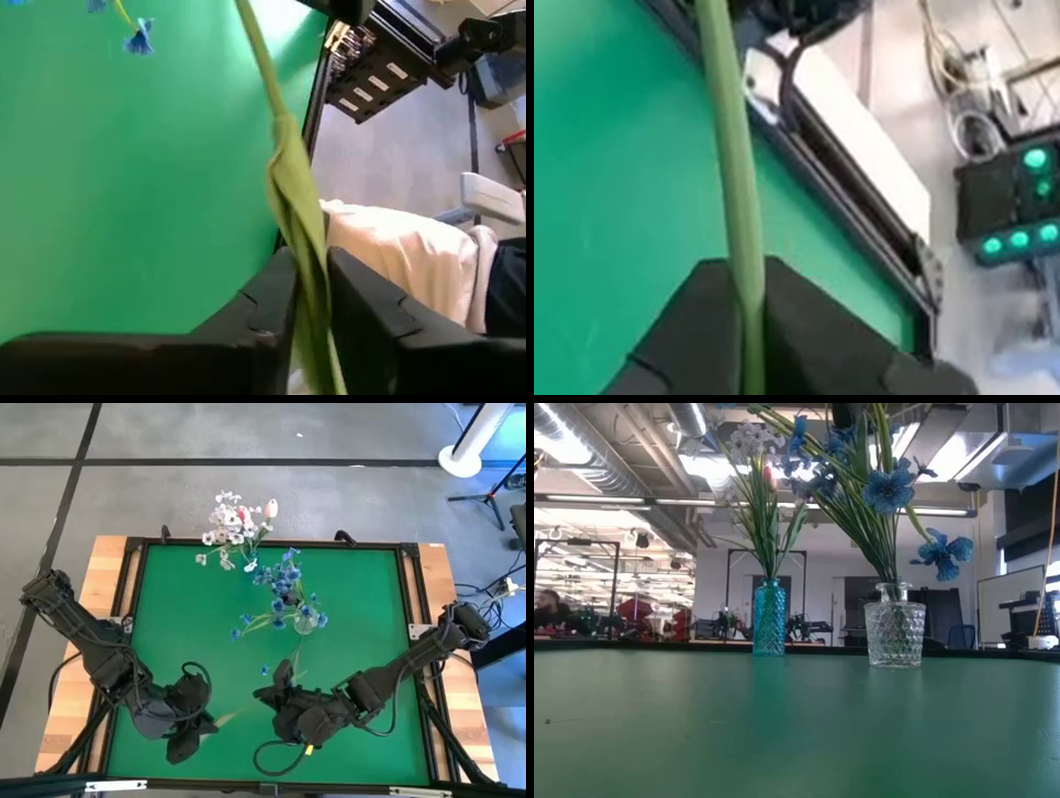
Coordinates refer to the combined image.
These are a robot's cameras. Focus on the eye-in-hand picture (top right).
In this picture, how far from the camera is the surface at (934, 110) (mm)?
Answer:
4015 millimeters
Which is at a greater distance from the camera, the surface at (1008, 331) or the surface at (653, 268)?
Answer:
The surface at (1008, 331)
I want the one farther from the camera, the surface at (544, 22) or the surface at (853, 1).
Answer:
The surface at (853, 1)
Compute the depth of the surface at (813, 17) in camera coordinates. (Unit: mm)
Answer:
524 millimeters
